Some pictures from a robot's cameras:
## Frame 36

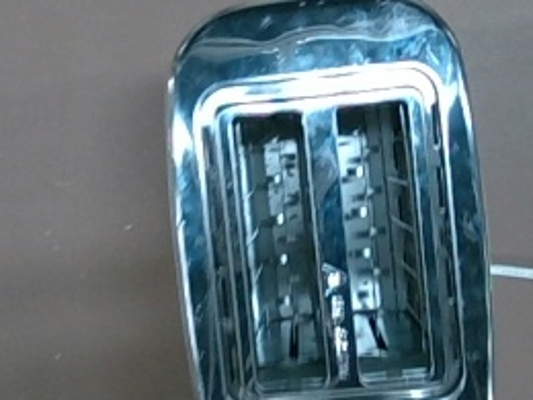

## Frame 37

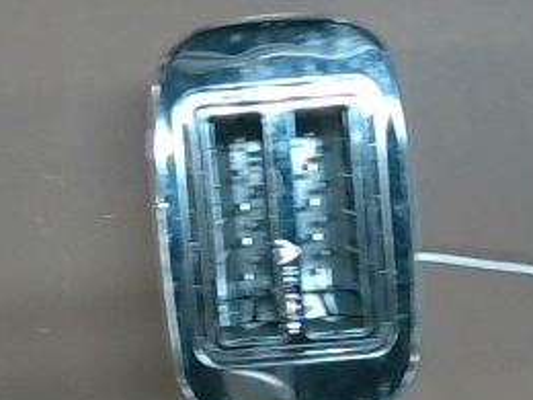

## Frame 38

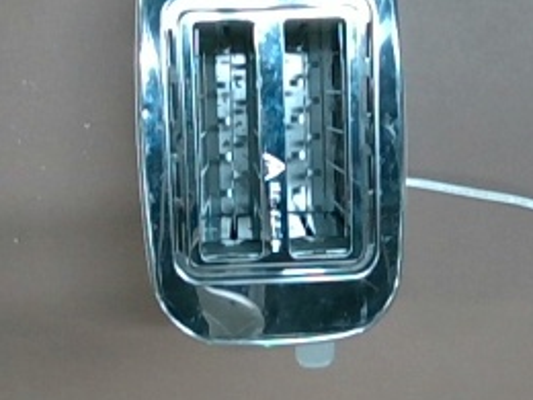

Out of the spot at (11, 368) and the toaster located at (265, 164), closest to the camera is the toaster located at (265, 164).
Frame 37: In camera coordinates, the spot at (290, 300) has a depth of 50.1 cm.
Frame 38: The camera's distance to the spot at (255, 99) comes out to 47.0 cm.
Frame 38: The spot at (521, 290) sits 65.6 cm from the camera.
